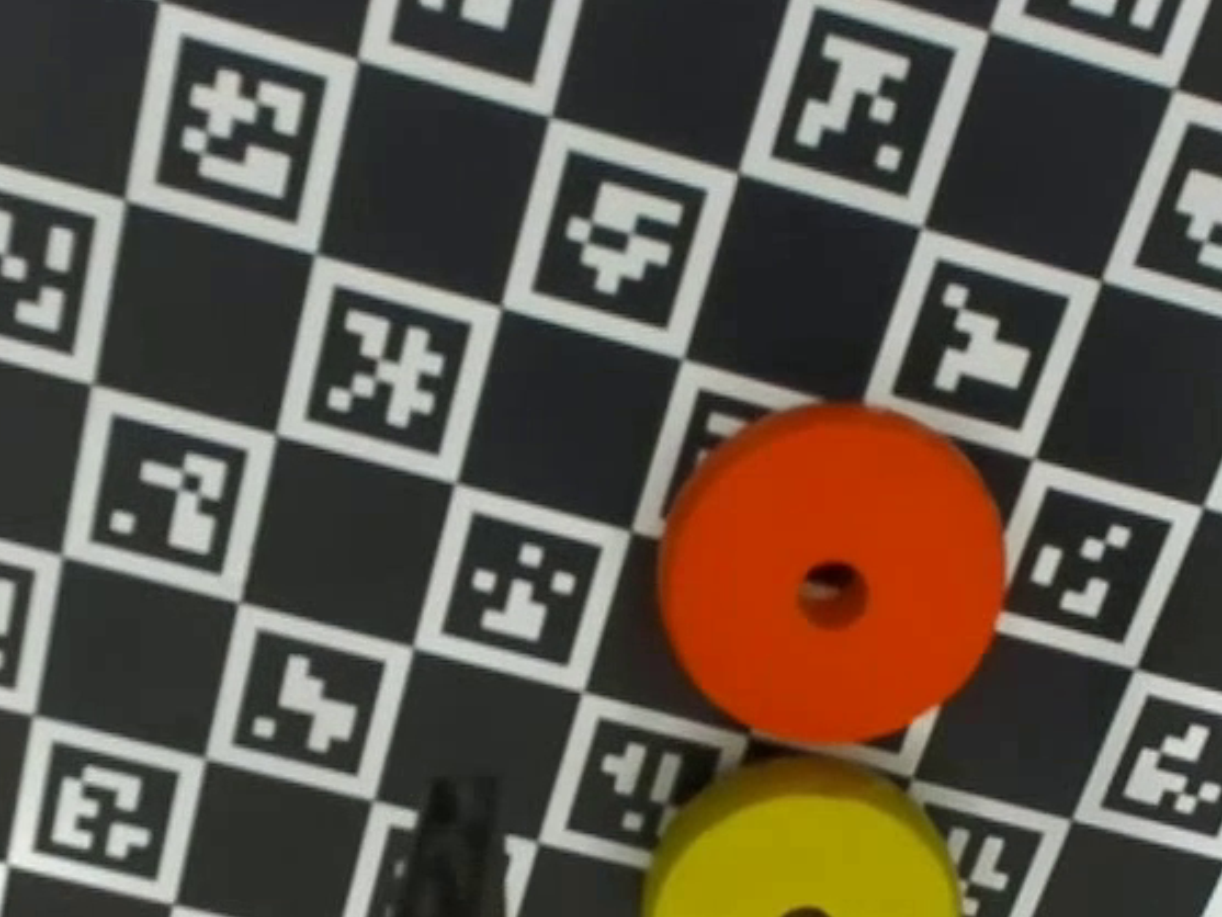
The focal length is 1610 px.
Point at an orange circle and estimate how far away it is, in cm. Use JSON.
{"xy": [832, 538], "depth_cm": 16.9}
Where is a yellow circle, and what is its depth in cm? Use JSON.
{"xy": [801, 900], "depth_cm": 18.3}
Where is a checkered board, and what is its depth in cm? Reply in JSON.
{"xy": [31, 264], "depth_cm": 16.9}
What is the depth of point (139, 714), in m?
0.19
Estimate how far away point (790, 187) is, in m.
0.17
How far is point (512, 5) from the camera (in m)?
0.16
